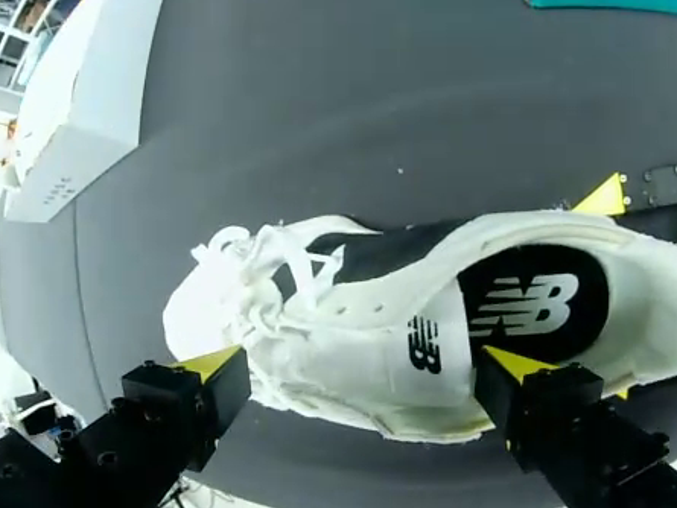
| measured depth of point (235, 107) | 23.8 centimeters |
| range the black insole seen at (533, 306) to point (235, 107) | 25.6 centimeters |
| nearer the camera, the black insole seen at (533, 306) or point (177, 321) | The black insole seen at (533, 306) |
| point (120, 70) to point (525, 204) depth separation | 9.0 centimeters |
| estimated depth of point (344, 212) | 20.6 centimeters |
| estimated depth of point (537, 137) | 16.0 centimeters |
